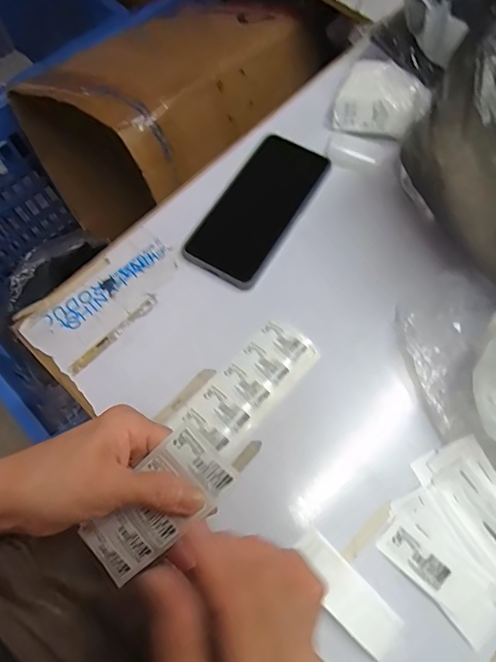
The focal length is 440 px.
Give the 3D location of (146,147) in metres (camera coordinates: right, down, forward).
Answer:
(-0.148, -0.268, 0.650)

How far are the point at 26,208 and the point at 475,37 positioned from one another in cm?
108.9

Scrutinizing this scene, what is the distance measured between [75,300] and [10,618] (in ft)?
0.827

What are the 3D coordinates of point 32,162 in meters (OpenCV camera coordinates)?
(-0.478, -0.373, 0.994)

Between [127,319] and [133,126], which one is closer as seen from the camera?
[127,319]

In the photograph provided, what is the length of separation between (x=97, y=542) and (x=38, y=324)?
19.8 cm

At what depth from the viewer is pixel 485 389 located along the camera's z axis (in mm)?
305

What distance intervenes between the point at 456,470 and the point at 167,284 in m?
0.288

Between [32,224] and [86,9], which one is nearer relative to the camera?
[32,224]

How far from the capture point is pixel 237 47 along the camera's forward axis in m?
0.712

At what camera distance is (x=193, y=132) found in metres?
0.689

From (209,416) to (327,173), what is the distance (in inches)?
10.32

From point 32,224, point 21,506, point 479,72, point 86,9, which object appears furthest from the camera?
point 86,9

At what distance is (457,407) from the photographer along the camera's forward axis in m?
0.347

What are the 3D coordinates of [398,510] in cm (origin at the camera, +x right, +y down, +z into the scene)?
(11.5, 13.6, 33.5)

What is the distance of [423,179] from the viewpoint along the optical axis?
385 millimetres

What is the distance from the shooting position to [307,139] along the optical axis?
480 millimetres

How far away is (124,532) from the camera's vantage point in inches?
11.37

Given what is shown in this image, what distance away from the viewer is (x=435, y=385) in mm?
355

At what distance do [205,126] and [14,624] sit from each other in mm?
657

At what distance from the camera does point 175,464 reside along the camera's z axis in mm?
270

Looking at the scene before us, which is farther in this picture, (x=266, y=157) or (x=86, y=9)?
(x=86, y=9)

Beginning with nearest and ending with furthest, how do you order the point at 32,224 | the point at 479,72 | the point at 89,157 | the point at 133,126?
the point at 479,72 < the point at 133,126 < the point at 89,157 < the point at 32,224
